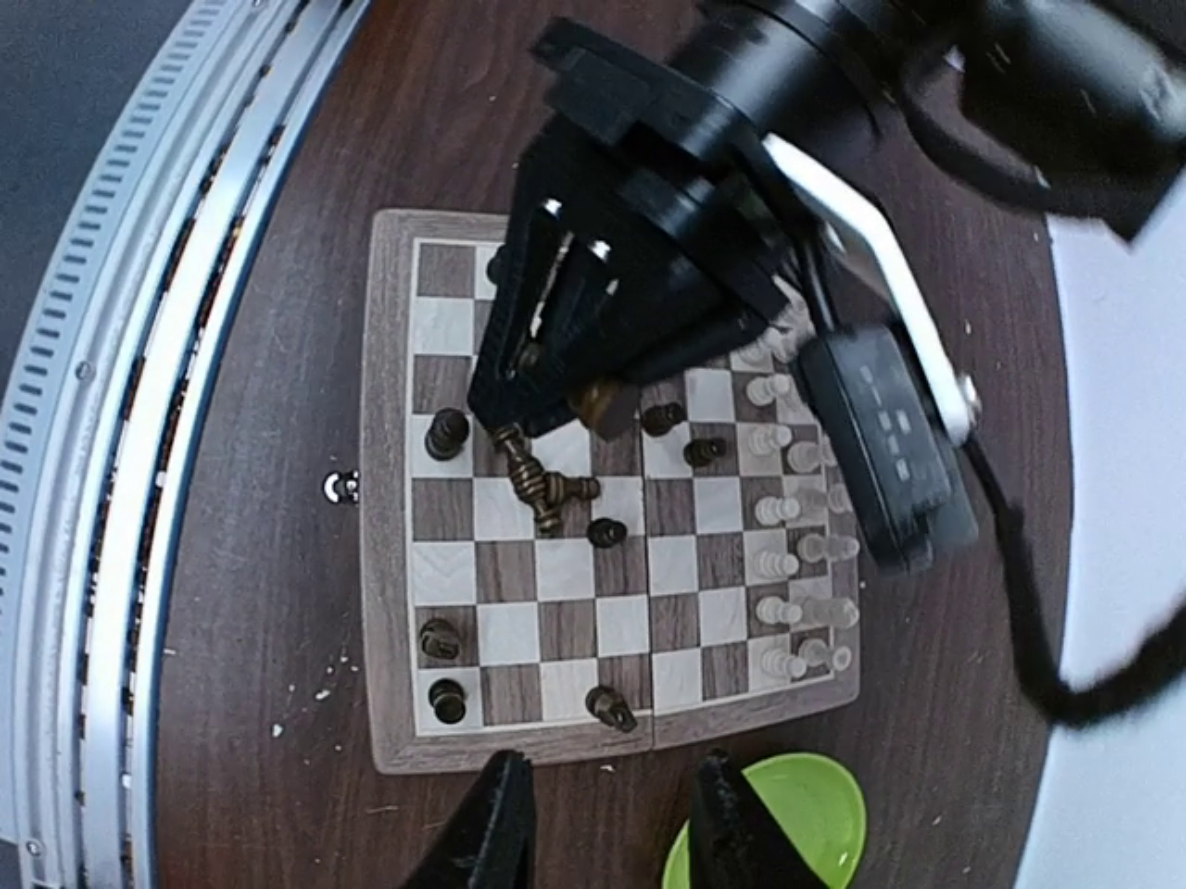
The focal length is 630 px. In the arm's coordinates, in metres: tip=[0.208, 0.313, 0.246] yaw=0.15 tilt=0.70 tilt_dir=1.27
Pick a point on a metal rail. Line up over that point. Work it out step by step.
Metal rail: pixel (138, 300)
Where the gripper would land: (460, 640)
Offset right in the picture ~ -0.189 m
Offset up in the picture ~ 0.168 m
Picture right, in the arm's axes = (cos(yaw), sin(yaw)) = (cos(0.15), sin(0.15)) = (0.989, 0.149)
Picture up, in the arm's axes = (-sin(yaw), cos(yaw)) = (-0.149, 0.989)
Move = offset right * picture right + offset up * picture up = -0.189 * (0.989, 0.149) + 0.168 * (-0.149, 0.989) = (-0.212, 0.138) m
Goal = tip + move = (0.208, 0.313) + (-0.212, 0.138) = (-0.004, 0.451) m
Length of the move = sqrt((-0.212)**2 + 0.138**2) = 0.253 m
Already lined up (within 0.02 m)? 0.253 >= 0.02, so no
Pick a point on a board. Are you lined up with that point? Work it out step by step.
Board: pixel (649, 615)
Where the gripper would land: (460, 640)
Offset right in the picture ~ 0.097 m
Offset up in the picture ~ 0.010 m
Picture right, in the arm's axes = (cos(yaw), sin(yaw)) = (cos(0.15), sin(0.15)) = (0.989, 0.149)
Picture up, in the arm's axes = (-sin(yaw), cos(yaw)) = (-0.149, 0.989)
Move = offset right * picture right + offset up * picture up = 0.097 * (0.989, 0.149) + 0.010 * (-0.149, 0.989) = (0.094, 0.024) m
Goal = tip + move = (0.208, 0.313) + (0.094, 0.024) = (0.302, 0.337) m
Length of the move = sqrt(0.094**2 + 0.024**2) = 0.097 m
Lined up (within 0.02 m)? 0.097 >= 0.02, so no
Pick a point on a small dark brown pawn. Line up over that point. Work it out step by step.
Small dark brown pawn: pixel (447, 434)
Where the gripper would land: (460, 640)
Offset right in the picture ~ -0.009 m
Offset up in the picture ~ 0.094 m
Picture right, in the arm's axes = (cos(yaw), sin(yaw)) = (cos(0.15), sin(0.15)) = (0.989, 0.149)
Picture up, in the arm's axes = (-sin(yaw), cos(yaw)) = (-0.149, 0.989)
Move = offset right * picture right + offset up * picture up = -0.009 * (0.989, 0.149) + 0.094 * (-0.149, 0.989) = (-0.023, 0.092) m
Goal = tip + move = (0.208, 0.313) + (-0.023, 0.092) = (0.185, 0.405) m
Length of the move = sqrt((-0.023)**2 + 0.092**2) = 0.095 m
Already lined up (within 0.02 m)? 0.095 >= 0.02, so no
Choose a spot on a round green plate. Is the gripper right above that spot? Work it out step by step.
Round green plate: pixel (808, 791)
Where the gripper would land: (460, 640)
Offset right in the picture ~ 0.217 m
Offset up in the picture ~ -0.119 m
Picture right, in the arm's axes = (cos(yaw), sin(yaw)) = (cos(0.15), sin(0.15)) = (0.989, 0.149)
Picture up, in the arm's axes = (-sin(yaw), cos(yaw)) = (-0.149, 0.989)
Move = offset right * picture right + offset up * picture up = 0.217 * (0.989, 0.149) + (-0.119) * (-0.149, 0.989) = (0.232, -0.085) m
Goal = tip + move = (0.208, 0.313) + (0.232, -0.085) = (0.440, 0.228) m
Length of the move = sqrt(0.232**2 + (-0.085)**2) = 0.247 m
Lined up (within 0.02 m)? 0.247 >= 0.02, so no
